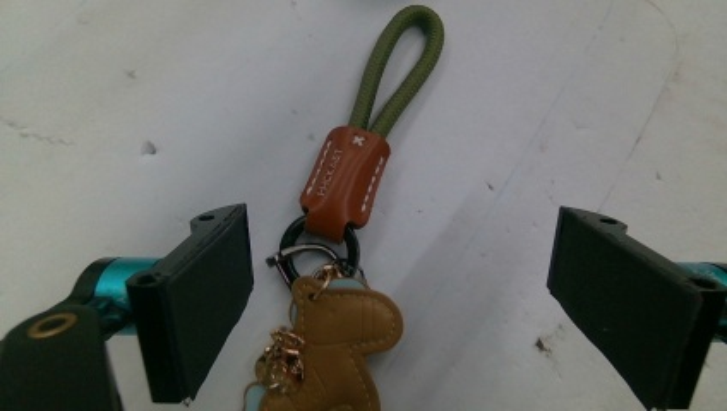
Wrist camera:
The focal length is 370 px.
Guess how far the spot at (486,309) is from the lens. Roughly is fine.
The spot at (486,309) appears at a camera distance of 0.13 m.
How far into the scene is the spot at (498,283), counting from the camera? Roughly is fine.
The z-distance from the camera to the spot at (498,283) is 0.13 m.
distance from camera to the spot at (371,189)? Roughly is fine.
From the lens, the spot at (371,189) is about 0.13 m away.
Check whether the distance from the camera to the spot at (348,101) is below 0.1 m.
no
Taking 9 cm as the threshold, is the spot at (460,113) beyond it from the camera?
yes
